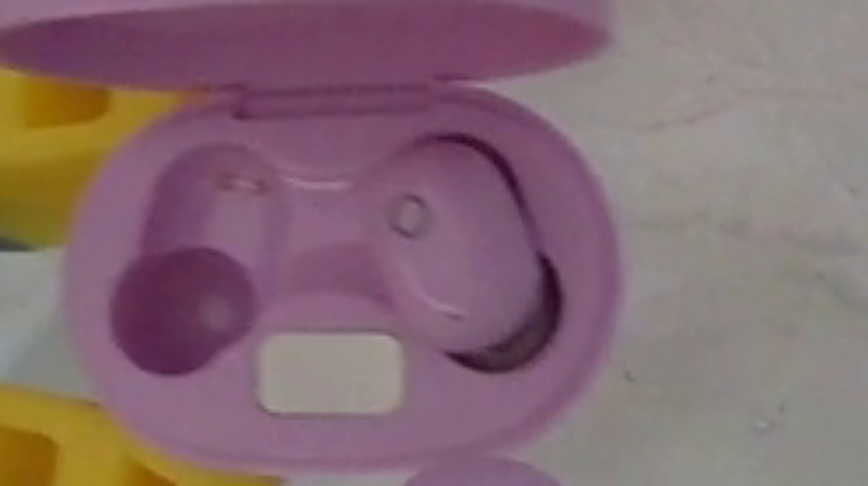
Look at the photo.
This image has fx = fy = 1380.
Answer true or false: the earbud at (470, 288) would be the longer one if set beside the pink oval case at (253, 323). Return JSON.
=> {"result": "false"}
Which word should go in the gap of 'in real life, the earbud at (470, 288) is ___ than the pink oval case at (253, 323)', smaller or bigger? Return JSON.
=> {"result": "smaller"}
